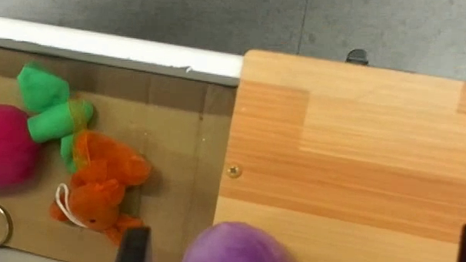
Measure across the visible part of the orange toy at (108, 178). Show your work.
Actual size ≈ 6.4 cm
Opposite edges: (91, 229), (121, 143)
Size in pixels = √((121 − 91)² + (229 − 143)²) = 91 px
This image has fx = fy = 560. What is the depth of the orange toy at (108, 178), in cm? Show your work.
Depth = focal length × actual size / size in pixels = 560 × 6.4 / 91 = 39.4 cm
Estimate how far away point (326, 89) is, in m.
0.287
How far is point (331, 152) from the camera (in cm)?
28.8
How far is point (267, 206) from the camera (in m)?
0.296
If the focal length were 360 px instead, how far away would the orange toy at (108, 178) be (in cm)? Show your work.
Depth = focal length × actual size / size in pixels = 360 × 6.4 / 91 = 25.3 cm
